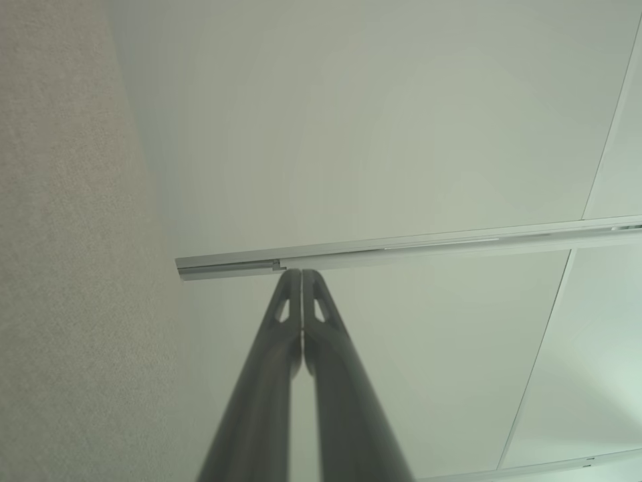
**Question:** Which is further into the scene, pixel (x=171, y=444) or pixel (x=546, y=185)?
**Answer:** pixel (x=546, y=185)

**Question:** How far does the camera sit from pixel (x=198, y=440) (millimetres)?
**Answer:** 409 millimetres

**Question:** What is the depth value of pixel (x=49, y=128) (millimetres)?
**Answer:** 209 millimetres

